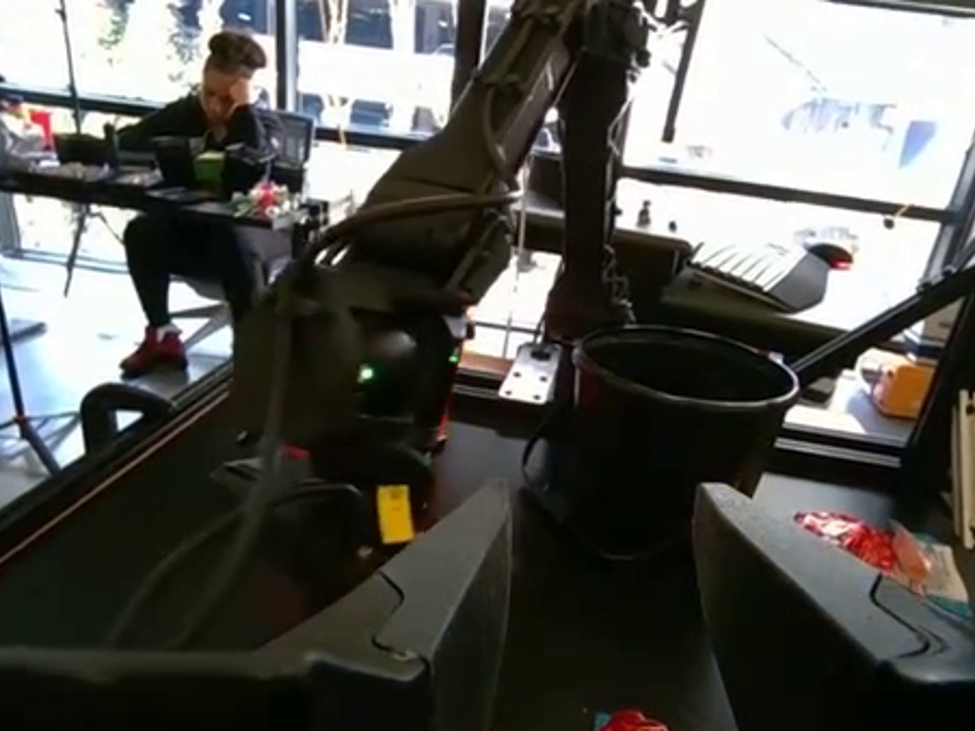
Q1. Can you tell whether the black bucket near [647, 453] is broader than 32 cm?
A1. no

